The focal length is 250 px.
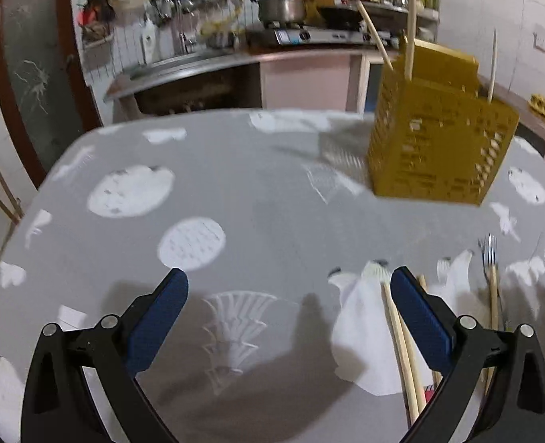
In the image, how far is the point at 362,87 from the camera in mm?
1161

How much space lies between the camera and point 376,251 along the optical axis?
20.2cm

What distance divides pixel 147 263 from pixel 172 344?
79 millimetres

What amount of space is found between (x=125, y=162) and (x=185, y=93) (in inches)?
27.95

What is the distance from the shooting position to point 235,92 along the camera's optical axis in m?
0.973

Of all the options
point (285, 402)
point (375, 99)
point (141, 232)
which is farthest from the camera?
point (375, 99)

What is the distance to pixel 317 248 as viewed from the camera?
8.17 inches

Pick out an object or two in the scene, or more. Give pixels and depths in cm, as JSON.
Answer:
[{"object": "metal fork", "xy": [490, 263], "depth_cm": 17.4}, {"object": "pot", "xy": [283, 9], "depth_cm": 85.1}, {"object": "yellow perforated utensil basket", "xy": [435, 146], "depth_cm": 19.3}]

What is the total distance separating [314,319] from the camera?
0.166 m

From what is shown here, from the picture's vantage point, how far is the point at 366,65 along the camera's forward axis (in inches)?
41.76

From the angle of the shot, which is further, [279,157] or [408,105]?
[279,157]

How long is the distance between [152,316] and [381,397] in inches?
5.72

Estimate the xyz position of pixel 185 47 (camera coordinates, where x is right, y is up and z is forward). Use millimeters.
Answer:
(-480, 903, 1016)

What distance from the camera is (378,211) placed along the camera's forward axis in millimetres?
234

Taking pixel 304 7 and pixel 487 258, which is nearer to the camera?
pixel 487 258

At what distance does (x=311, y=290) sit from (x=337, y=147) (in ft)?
0.668

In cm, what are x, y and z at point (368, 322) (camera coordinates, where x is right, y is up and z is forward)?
(6.8, -7.4, 16.0)

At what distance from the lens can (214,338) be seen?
0.157m
